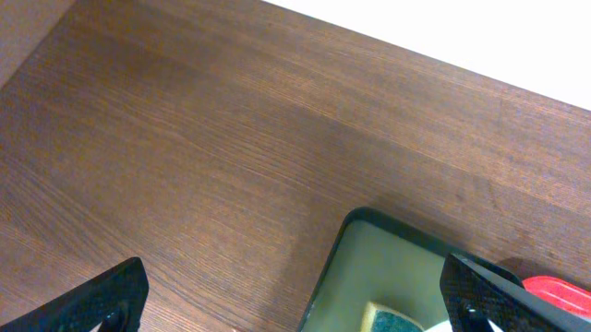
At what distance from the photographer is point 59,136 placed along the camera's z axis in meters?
0.385

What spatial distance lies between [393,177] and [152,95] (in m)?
0.334

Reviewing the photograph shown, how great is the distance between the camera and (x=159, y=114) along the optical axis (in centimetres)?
39.4

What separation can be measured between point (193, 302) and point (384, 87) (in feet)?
1.158

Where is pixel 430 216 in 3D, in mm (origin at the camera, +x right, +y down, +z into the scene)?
(158, 58, 349)

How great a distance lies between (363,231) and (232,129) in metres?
0.205

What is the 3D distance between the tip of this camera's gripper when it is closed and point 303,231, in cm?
25.3

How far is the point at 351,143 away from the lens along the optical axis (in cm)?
37.9

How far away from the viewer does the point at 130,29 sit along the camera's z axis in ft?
1.448

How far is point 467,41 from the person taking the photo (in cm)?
37.2

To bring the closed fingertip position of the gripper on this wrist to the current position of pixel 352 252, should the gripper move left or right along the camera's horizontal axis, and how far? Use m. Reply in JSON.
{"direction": "right", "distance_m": 0.064}

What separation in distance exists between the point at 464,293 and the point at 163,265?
1.068 ft

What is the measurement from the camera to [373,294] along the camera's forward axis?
12.55 inches

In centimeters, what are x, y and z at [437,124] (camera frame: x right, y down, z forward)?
(18.3, -5.4, 38.7)

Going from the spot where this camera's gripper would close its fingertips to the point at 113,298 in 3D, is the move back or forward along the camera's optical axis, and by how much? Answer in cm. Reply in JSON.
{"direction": "back", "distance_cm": 1.7}

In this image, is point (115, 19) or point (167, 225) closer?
point (167, 225)

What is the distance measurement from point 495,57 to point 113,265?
52.3cm

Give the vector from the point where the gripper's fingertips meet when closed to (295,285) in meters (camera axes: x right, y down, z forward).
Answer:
(0.000, 0.096, 0.231)

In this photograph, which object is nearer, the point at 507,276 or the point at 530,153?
the point at 507,276

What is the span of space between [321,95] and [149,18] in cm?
28.9

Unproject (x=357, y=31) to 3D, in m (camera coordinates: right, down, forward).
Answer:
(0.090, -0.197, 0.435)

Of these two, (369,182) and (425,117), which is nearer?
(369,182)

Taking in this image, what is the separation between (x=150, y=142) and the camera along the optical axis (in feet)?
1.251

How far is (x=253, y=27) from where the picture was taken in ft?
1.444

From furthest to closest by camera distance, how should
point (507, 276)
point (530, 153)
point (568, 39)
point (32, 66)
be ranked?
point (32, 66)
point (530, 153)
point (568, 39)
point (507, 276)

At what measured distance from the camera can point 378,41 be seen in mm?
430

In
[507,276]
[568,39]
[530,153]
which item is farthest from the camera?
[530,153]
